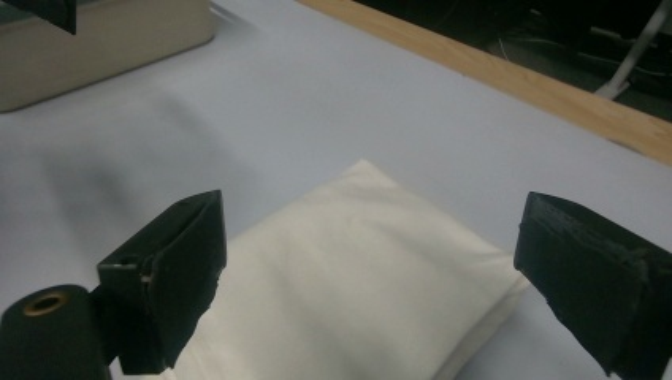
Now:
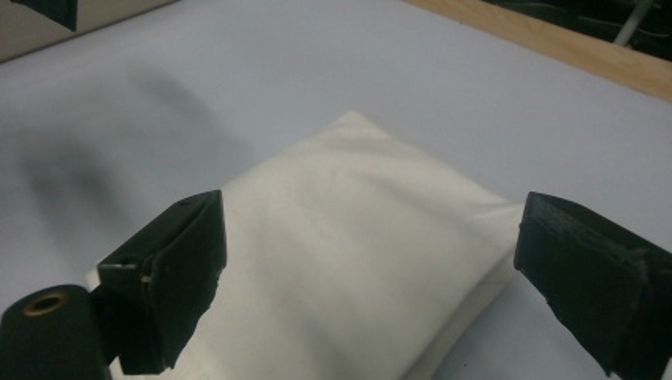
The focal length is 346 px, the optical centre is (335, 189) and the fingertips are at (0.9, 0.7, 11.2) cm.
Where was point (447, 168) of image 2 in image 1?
[449, 219]
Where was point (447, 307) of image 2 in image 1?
[454, 338]
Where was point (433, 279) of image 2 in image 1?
[436, 321]
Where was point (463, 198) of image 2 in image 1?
[463, 247]
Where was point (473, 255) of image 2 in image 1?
[470, 301]
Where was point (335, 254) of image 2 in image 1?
[349, 294]
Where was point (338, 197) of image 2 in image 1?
[352, 242]
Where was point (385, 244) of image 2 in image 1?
[394, 288]
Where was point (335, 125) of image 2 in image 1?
[347, 174]
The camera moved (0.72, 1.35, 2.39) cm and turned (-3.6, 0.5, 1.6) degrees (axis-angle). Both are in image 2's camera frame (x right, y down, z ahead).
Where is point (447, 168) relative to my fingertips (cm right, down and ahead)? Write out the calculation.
Same point in image 1: (449, 219)
Lens distortion: small
Corrected for the turn = (449, 219) rotated by (3.6, -0.5, -1.6) degrees = (446, 194)
Shift in y = 194 - 168 = 26 px
Pixels from centre = 194 - 189 = 5 px
Depth = (focal length * move down - pixels from centre * move ahead) / shift = (346 * 1.35 - 5 * 2.39) / 26 = (467.1 - 11.95) / 26 = 455.15 / 26 = 17.5 cm
Right of the camera = (x - centre x) * depth / focal length = (447 - 335) * 17.5 / 346 = 5.7 cm
Down from the camera = (y - centre y) * depth / focal length = (168 - 189) * 17.5 / 346 = -1.1 cm
Offset = (right, down, depth) - fingertips = (5.7, -1.1, 17.5) - (0.9, 0.7, 11.2) = (4.8, -1.8, 6.3) cm
Between the fingers? no
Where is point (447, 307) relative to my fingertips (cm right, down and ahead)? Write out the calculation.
Same point in image 1: (454, 338)
Lens distortion: small, but the shift is too small to rely on once the turn is undone
Depth by eye: about 12.0 cm
Right of the camera = (x - centre x) * depth / focal length = (447 - 335) * 12.0 / 346 = 3.9 cm
Down from the camera = (y - centre y) * depth / focal length = (307 - 189) * 12.0 / 346 = 4.1 cm
Offset = (right, down, depth) - fingertips = (3.9, 4.1, 12.0) - (0.9, 0.7, 11.2) = (3.0, 3.4, 0.8) cm
Between the fingers? no
